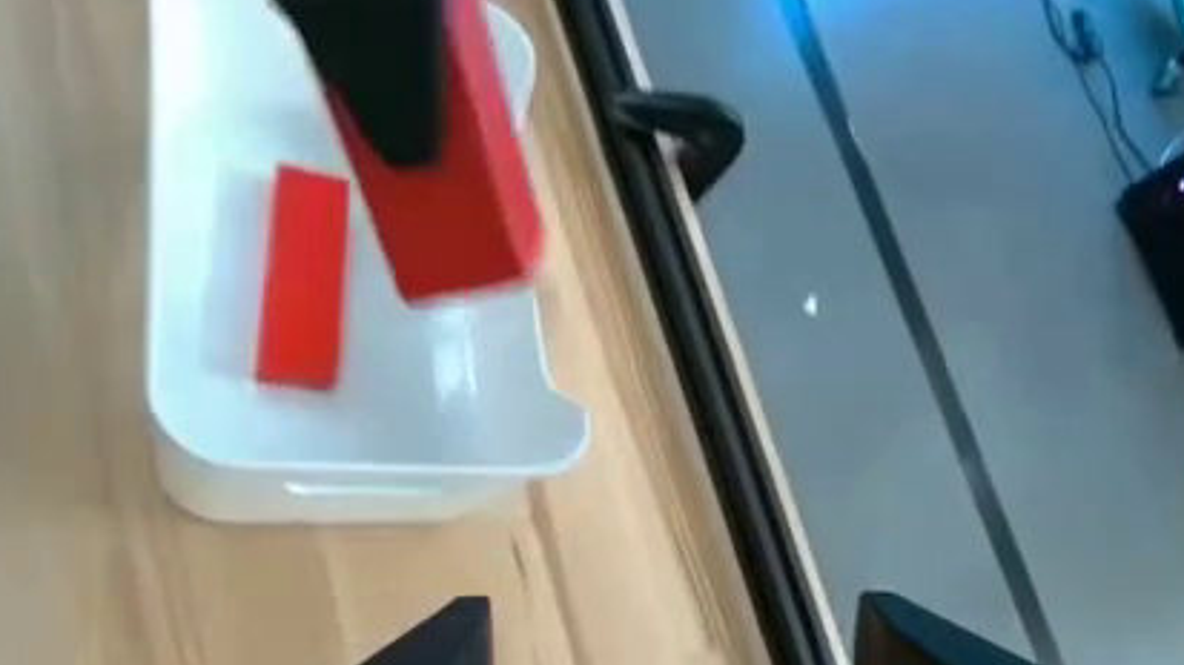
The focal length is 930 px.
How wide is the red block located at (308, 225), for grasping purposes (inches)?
around 1 inch
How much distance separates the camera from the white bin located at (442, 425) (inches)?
around 15 inches
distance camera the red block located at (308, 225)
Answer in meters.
around 0.37 meters
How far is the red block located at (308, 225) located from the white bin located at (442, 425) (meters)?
around 0.10 meters
